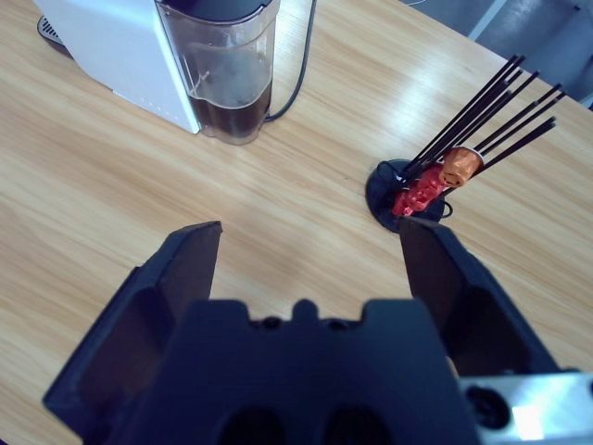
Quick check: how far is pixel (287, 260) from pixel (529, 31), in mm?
2373mm
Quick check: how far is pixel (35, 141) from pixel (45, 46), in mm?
155mm
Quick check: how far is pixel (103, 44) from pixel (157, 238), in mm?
208mm
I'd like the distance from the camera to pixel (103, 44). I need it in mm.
273mm
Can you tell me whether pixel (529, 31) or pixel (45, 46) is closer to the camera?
pixel (45, 46)
